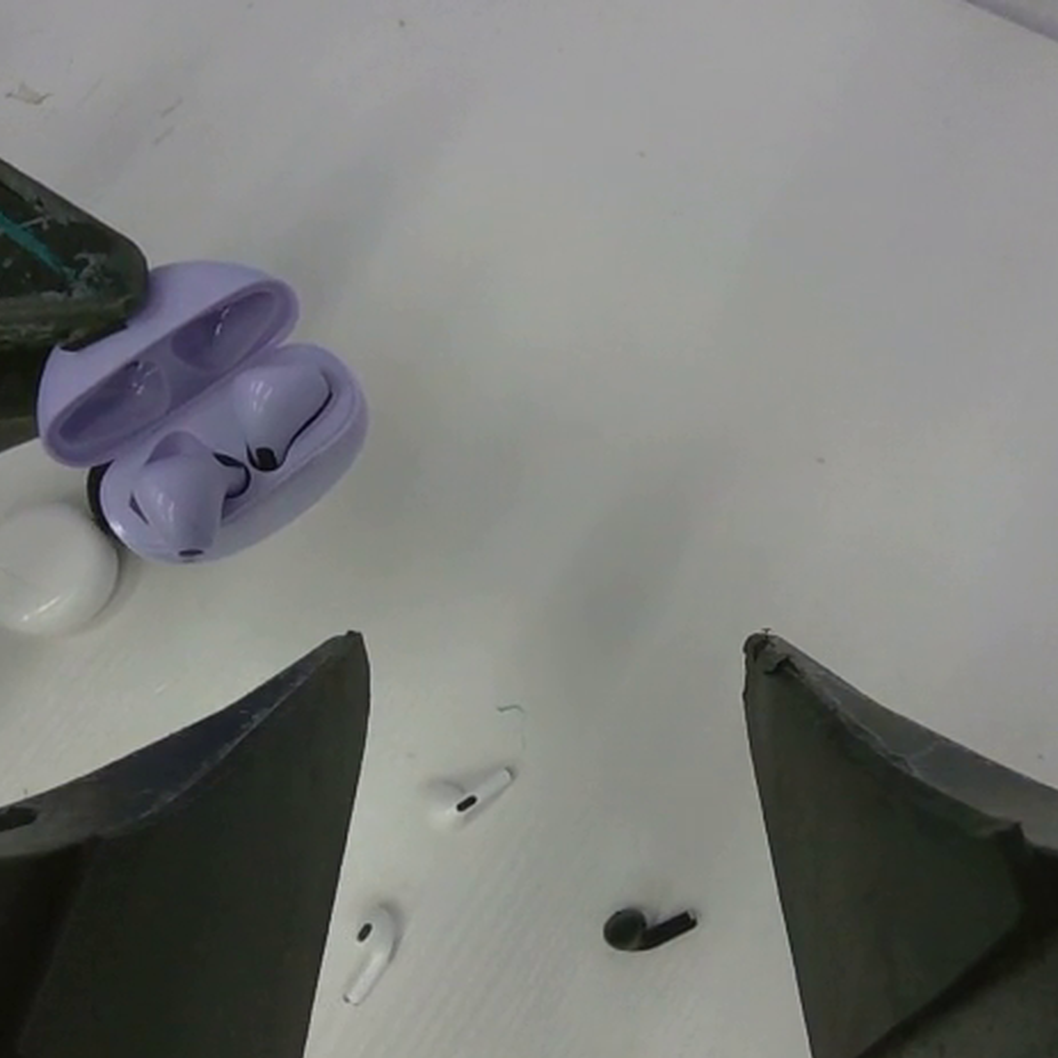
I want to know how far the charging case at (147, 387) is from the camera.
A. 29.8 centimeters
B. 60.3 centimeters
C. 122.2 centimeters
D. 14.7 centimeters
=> D
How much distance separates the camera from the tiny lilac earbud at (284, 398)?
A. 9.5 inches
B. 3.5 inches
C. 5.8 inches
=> C
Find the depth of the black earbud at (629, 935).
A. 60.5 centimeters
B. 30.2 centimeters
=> B
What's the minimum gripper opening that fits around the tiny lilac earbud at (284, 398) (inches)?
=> 0.5 inches
